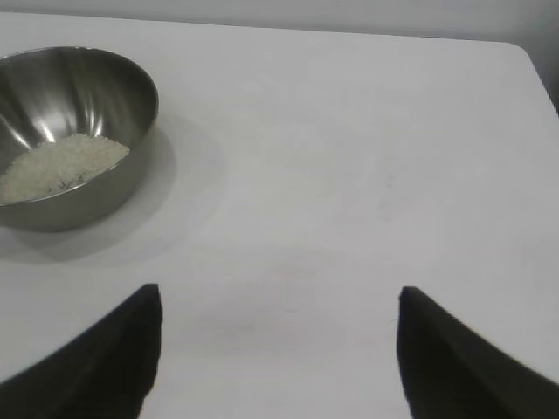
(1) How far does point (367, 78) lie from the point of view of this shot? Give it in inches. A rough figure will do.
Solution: It's 23 inches away.
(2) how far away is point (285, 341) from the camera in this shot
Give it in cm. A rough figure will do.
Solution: Roughly 34 centimetres.
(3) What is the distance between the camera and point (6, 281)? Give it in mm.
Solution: Roughly 373 millimetres from the viewpoint.
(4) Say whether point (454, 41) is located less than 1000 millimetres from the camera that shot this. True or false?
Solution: True
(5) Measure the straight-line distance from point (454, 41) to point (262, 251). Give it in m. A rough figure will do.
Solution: About 0.44 metres.
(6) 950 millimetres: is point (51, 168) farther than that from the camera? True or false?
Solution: False
